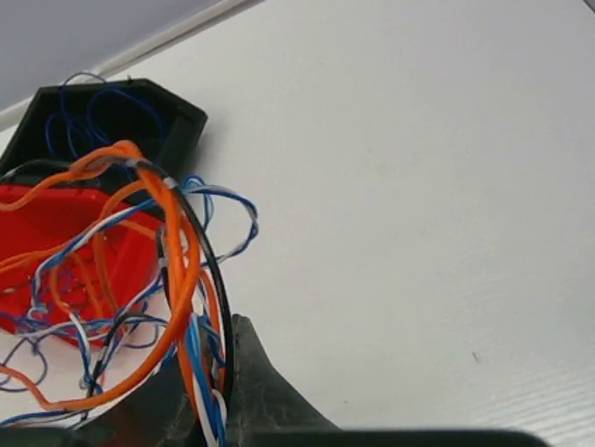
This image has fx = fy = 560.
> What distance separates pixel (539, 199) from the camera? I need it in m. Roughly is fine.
0.42 m
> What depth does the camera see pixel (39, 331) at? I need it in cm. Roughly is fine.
49 cm
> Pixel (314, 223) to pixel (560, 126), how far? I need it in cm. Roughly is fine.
20 cm
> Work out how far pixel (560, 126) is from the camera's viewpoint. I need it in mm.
443 mm
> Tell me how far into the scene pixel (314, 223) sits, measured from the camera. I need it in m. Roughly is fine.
0.46 m
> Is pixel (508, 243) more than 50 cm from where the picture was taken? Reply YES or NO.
NO
